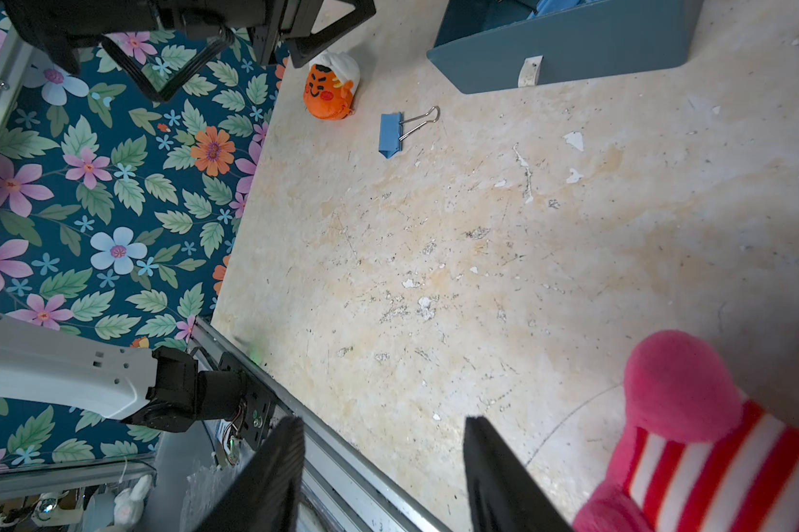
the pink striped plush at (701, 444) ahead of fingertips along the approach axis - 0.021 m.
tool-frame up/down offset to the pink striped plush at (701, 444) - Down: 0.035 m.
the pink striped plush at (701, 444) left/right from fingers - Right: 0.128 m.
